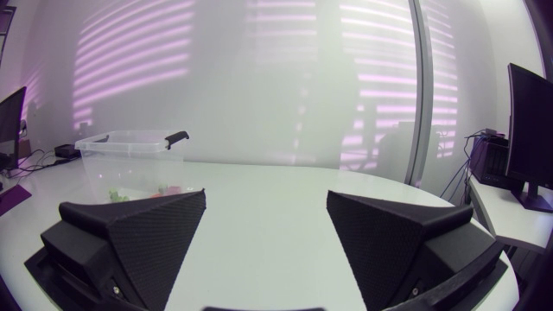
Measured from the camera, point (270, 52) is 72.8 centimeters away.
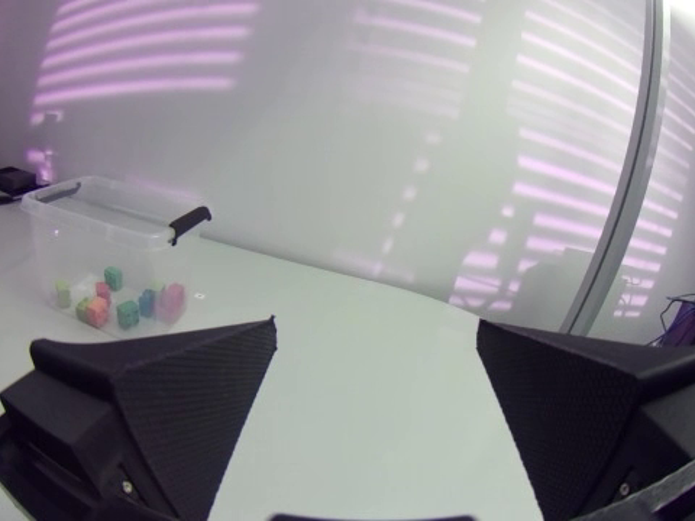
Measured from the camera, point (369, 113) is 69.6 centimeters away.
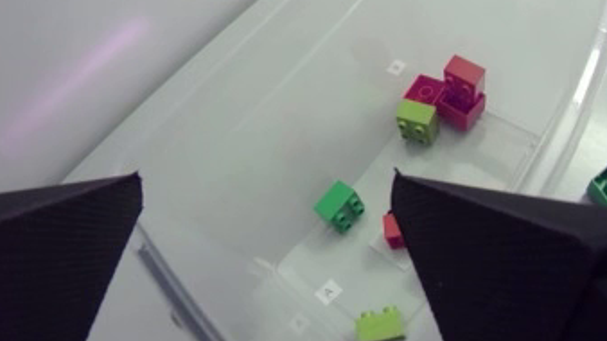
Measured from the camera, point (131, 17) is 46.6 centimeters away.
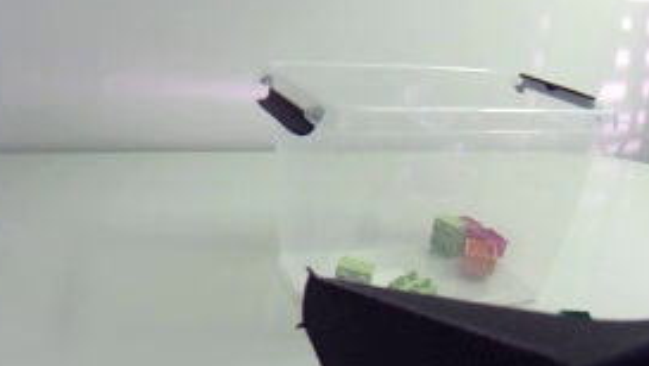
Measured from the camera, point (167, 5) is 71.5 centimeters away.
